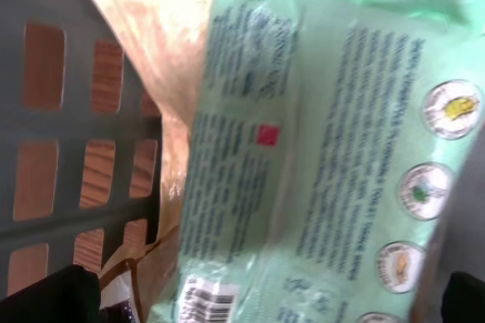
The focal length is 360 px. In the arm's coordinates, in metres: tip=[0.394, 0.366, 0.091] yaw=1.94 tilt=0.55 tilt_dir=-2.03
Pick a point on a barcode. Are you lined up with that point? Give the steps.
Barcode: at (208, 298)
Going straight down, the gripper lands at: (269, 281)
Gap right in the picture: about -0.018 m
Gap up in the picture: about -0.007 m
Picture right, in the arm's axes = (cos(yaw), sin(yaw)) = (cos(1.94), sin(1.94)) = (-0.361, 0.933)
Picture up, in the arm's axes = (-sin(yaw), cos(yaw)) = (-0.933, -0.361)
Move = gap right * picture right + gap up * picture up = -0.018 * (-0.361, 0.933) + (-0.007) * (-0.933, -0.361) = (0.013, -0.014) m
Goal = tip + move = (0.394, 0.366) + (0.013, -0.014) = (0.407, 0.352) m
Distance to move = sqrt(0.013^2 + (-0.014)^2) = 0.019 m
Lined up (within 0.02 m)? 0.019 < 0.02, so yes
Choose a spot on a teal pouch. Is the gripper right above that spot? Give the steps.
Teal pouch: at (356, 73)
Going straight down, the gripper lands at: (269, 281)
Gap right in the picture: about 0.022 m
Gap up in the picture: about 0.055 m
Picture right, in the arm's axes = (cos(yaw), sin(yaw)) = (cos(1.94), sin(1.94)) = (-0.361, 0.933)
Picture up, in the arm's axes = (-sin(yaw), cos(yaw)) = (-0.933, -0.361)
Move = gap right * picture right + gap up * picture up = 0.022 * (-0.361, 0.933) + 0.055 * (-0.933, -0.361) = (-0.059, 0.001) m
Goal = tip + move = (0.394, 0.366) + (-0.059, 0.001) = (0.335, 0.367) m
Distance to move = sqrt((-0.059)^2 + 0.001^2) = 0.059 m
Lined up (within 0.02 m)? 0.059 >= 0.02, so no
